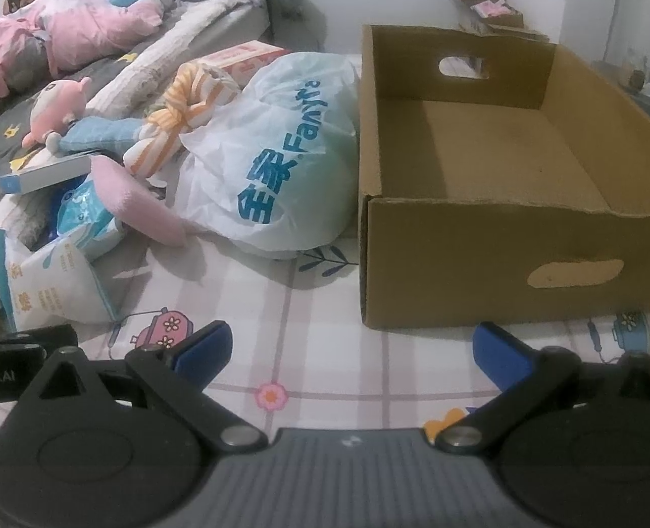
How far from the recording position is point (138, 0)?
1.00 meters

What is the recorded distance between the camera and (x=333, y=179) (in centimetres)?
28.4

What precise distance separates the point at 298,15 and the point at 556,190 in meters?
1.89

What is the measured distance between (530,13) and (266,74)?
1.78 m

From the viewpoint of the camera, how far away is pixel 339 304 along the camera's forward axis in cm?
28.5

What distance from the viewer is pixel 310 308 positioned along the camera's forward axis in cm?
28.5

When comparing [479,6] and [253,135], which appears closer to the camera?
[253,135]

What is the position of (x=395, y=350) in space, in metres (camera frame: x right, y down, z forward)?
(0.048, 0.061, 0.255)

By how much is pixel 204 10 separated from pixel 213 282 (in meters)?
1.12

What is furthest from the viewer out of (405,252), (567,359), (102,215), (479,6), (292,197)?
(479,6)

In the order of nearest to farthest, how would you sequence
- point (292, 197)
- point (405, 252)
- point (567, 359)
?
point (567, 359), point (405, 252), point (292, 197)

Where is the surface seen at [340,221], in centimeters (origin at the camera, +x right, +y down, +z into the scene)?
(1.3, -3.4, 30.6)

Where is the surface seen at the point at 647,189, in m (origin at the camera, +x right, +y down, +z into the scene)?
(0.319, -0.069, 0.266)

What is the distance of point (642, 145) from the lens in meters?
0.26

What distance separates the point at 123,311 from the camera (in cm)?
29.2

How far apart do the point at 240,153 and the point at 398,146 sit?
0.735ft

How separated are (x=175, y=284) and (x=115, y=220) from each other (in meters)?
0.09

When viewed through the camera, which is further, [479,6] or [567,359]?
[479,6]

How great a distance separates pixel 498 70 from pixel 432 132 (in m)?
0.15

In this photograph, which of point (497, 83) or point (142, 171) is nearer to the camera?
point (142, 171)

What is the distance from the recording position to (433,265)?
0.21 meters

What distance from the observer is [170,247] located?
340mm

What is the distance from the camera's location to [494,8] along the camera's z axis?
54.41 inches
